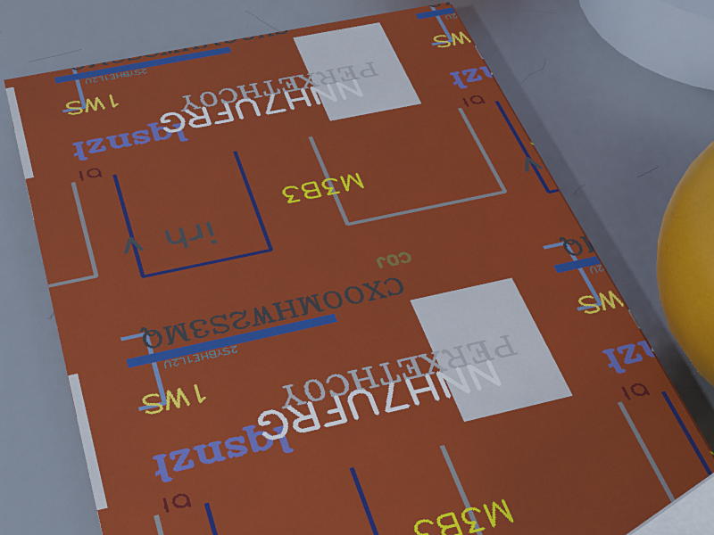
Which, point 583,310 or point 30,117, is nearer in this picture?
point 583,310

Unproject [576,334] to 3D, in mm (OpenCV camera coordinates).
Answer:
(50, 15, 328)

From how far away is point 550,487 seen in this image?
0.299 meters

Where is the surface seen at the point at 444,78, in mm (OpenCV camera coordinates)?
(24, -51, 390)

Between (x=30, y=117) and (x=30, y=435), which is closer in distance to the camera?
(x=30, y=435)

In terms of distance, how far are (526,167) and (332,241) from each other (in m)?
0.056

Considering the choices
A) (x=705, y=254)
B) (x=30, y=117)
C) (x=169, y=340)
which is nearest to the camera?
(x=705, y=254)

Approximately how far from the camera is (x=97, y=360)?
32.1cm

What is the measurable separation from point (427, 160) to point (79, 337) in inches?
3.97

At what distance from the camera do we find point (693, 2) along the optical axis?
15.82 inches

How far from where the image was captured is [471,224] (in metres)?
0.352

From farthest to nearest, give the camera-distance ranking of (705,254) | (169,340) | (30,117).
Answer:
(30,117), (169,340), (705,254)

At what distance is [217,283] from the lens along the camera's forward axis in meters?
0.338

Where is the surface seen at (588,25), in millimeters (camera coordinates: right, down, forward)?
(70, -73, 433)

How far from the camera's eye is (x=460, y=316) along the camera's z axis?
0.331 m

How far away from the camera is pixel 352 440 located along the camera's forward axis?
30.7 centimetres

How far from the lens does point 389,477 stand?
0.300 metres

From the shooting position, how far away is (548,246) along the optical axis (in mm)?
347

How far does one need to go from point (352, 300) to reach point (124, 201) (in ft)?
0.214

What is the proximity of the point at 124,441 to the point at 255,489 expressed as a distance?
0.101 ft

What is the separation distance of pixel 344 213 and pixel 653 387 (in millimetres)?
87

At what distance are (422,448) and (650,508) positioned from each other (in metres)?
0.049
